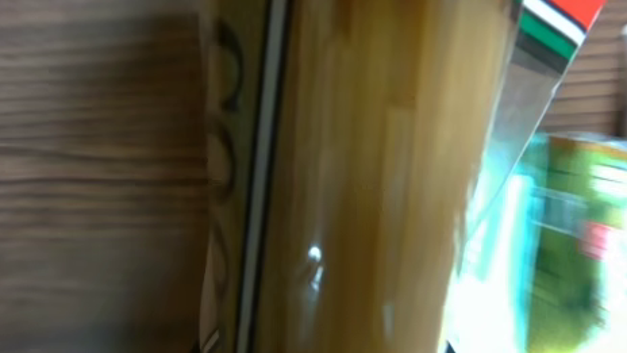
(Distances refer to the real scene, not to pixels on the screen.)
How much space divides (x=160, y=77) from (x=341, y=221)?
0.479 ft

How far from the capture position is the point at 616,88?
0.242 metres

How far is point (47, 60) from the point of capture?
0.166 metres

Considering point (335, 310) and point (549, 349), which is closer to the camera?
point (335, 310)

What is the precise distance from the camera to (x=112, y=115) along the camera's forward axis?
0.572 feet

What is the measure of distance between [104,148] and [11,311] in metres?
0.074

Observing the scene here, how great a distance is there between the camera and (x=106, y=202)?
177 mm

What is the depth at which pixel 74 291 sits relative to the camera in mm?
178

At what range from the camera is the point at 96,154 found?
0.573 feet

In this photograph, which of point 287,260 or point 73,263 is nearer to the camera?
point 287,260

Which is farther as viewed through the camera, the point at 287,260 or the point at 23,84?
the point at 23,84

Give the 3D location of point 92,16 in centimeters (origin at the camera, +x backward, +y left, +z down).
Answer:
(-16.9, 8.7, -6.3)

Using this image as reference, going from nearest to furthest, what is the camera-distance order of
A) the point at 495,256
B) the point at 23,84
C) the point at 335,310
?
1. the point at 335,310
2. the point at 23,84
3. the point at 495,256

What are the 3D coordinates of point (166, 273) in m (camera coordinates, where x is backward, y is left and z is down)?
(-0.187, 0.062, 0.041)

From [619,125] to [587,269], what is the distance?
0.108 meters

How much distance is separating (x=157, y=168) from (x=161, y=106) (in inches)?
1.01

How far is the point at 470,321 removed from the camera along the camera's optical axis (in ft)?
0.600

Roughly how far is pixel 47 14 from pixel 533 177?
20.9 cm

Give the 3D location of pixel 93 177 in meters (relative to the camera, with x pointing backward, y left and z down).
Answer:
(-0.175, 0.088, 0.001)

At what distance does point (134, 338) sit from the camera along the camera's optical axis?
186 mm

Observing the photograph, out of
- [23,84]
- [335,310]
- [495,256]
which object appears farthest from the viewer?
[495,256]

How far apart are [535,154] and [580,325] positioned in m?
0.074

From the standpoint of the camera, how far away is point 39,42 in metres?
0.165
